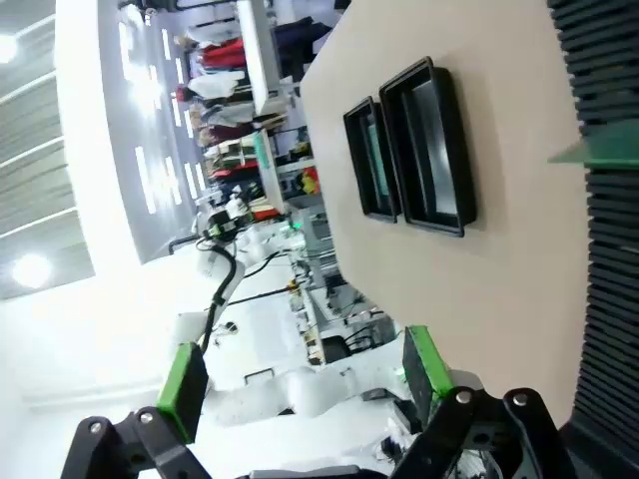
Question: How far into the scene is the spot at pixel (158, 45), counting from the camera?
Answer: Close to 4728 millimetres.

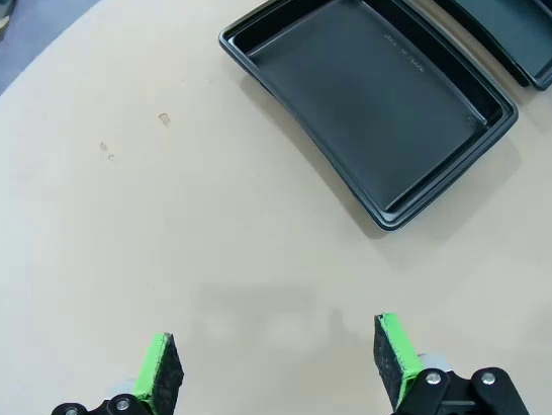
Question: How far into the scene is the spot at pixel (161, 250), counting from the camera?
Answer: Close to 261 millimetres.

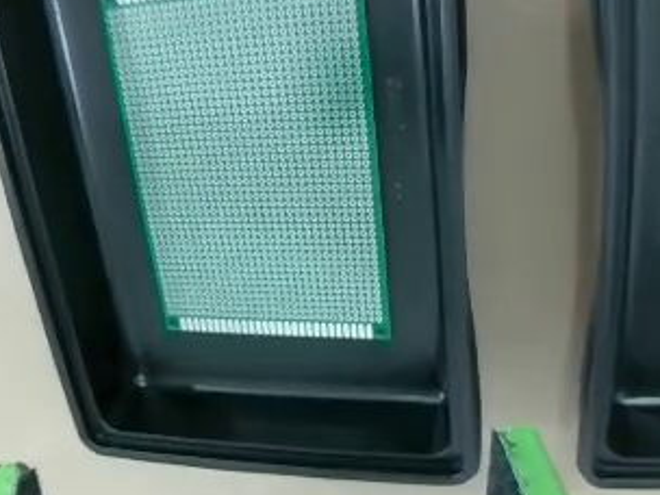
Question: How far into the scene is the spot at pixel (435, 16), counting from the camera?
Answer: Close to 182 millimetres.

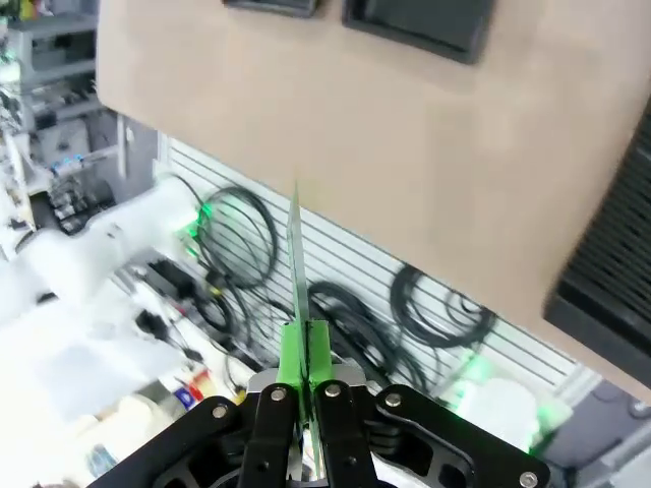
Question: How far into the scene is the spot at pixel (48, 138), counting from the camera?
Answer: Close to 2250 millimetres.

